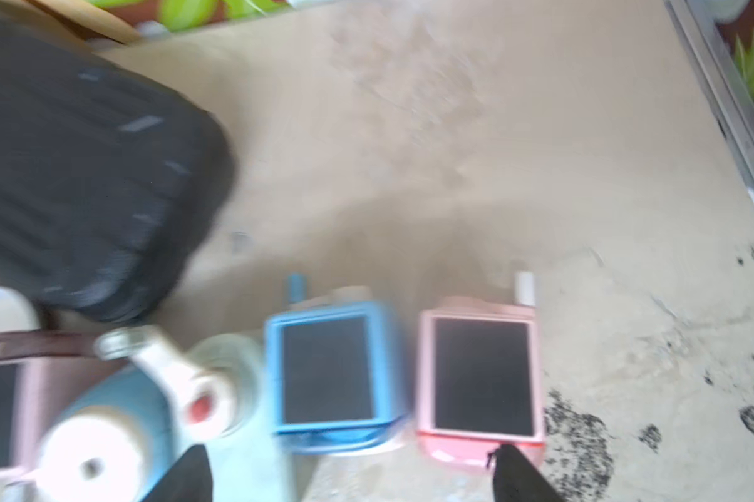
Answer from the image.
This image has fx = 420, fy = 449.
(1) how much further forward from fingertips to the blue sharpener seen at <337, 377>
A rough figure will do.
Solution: 7 cm
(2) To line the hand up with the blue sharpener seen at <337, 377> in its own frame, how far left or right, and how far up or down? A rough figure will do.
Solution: left 1 cm, down 5 cm
